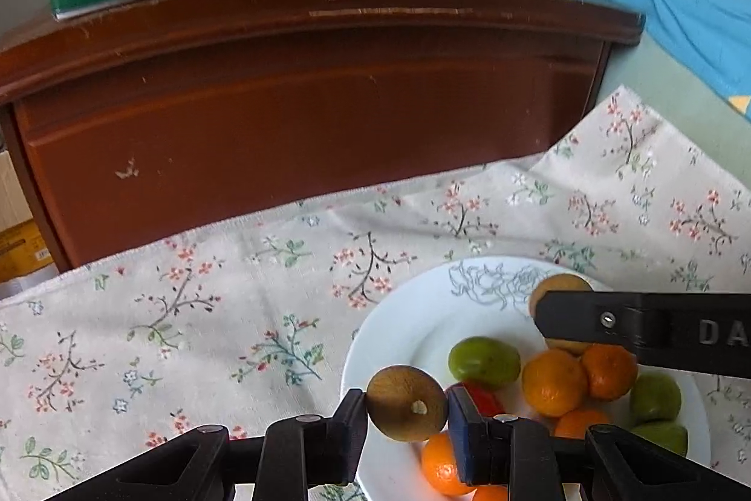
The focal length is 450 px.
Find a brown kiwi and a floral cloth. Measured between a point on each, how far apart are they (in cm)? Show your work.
Brown kiwi: pixel (406, 403), depth ≈ 14.2 cm
Floral cloth: pixel (167, 320), depth ≈ 23.4 cm
Gap in the image plane ≈ 14.1 cm
Depth gap = 23.4 − 14.2 = 9.2 cm
Straight-line distance = √(gap in the image plane² + depth gap²) = √(14.1² + 9.2²) = 16.8 cm
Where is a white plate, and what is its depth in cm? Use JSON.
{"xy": [410, 313], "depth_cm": 24.5}
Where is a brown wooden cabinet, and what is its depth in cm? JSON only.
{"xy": [302, 114], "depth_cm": 25.3}
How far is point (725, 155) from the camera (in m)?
0.275
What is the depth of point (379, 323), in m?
0.235
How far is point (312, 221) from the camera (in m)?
0.287
